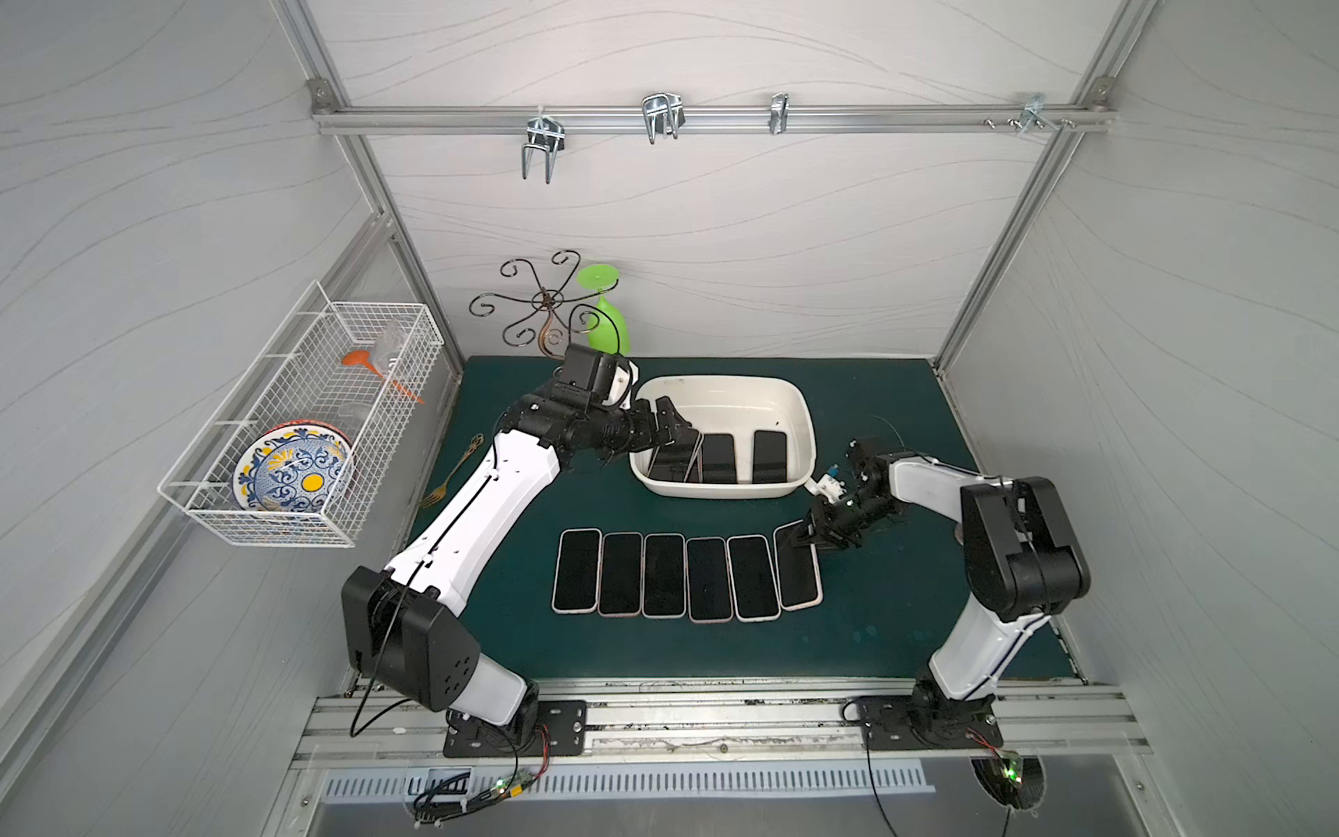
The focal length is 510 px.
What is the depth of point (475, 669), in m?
0.482
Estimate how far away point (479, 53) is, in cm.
77.8
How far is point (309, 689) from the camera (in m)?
0.774
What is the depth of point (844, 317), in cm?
119.8
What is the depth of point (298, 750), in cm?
73.3
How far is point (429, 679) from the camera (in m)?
0.419
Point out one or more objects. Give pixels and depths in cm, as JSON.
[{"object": "cream case phone", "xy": [750, 565], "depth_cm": 90.4}, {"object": "rose case phone", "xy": [622, 556], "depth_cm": 92.0}, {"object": "mint green case phone", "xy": [663, 577], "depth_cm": 89.0}, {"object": "orange plastic funnel", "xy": [358, 357], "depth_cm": 79.9}, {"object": "small metal bracket", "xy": [777, 123], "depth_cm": 79.6}, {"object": "aluminium base rail", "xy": [625, 720], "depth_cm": 76.3}]
